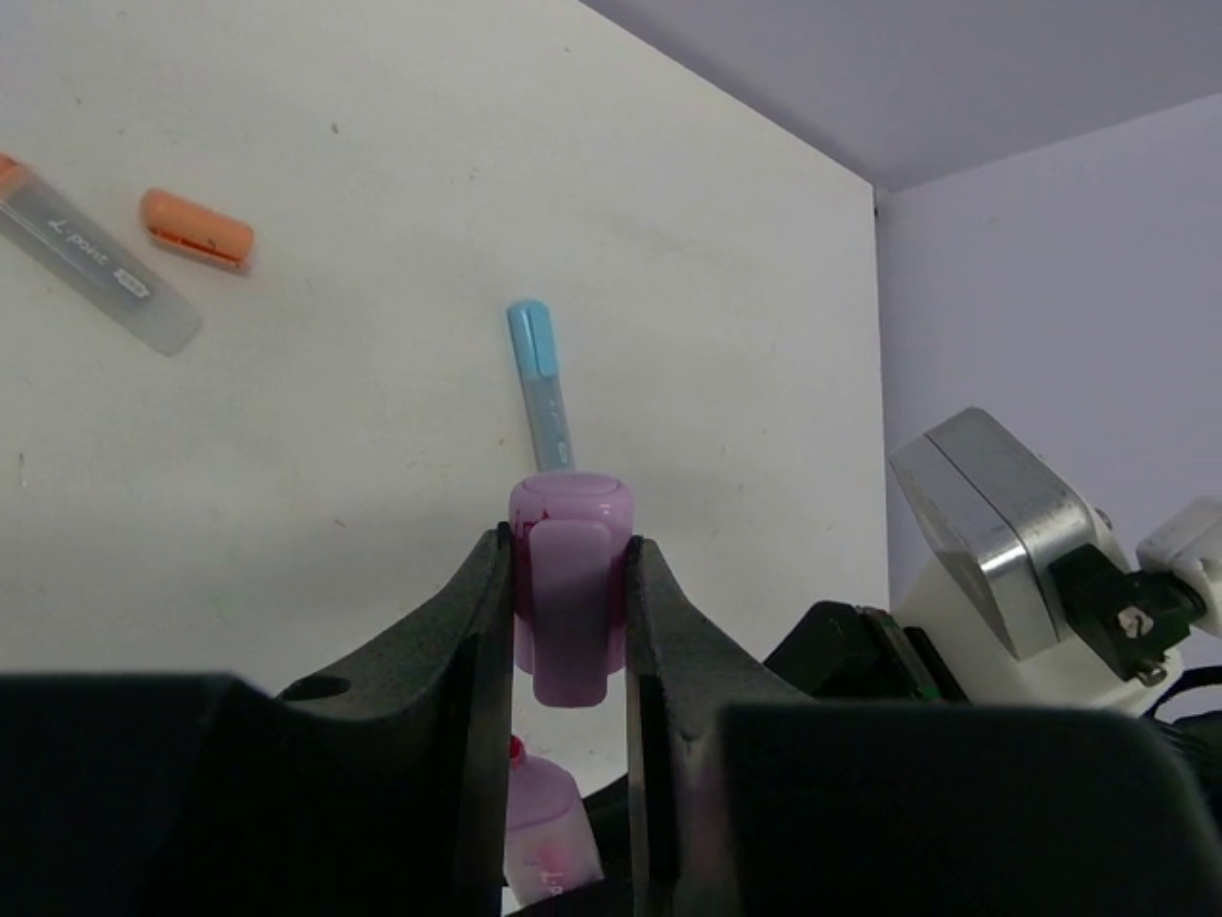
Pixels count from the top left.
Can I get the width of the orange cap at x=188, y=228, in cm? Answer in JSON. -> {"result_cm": 2.0}
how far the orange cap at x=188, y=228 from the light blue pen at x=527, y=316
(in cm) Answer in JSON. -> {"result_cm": 18.2}
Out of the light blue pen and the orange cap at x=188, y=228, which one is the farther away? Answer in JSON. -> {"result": "light blue pen"}
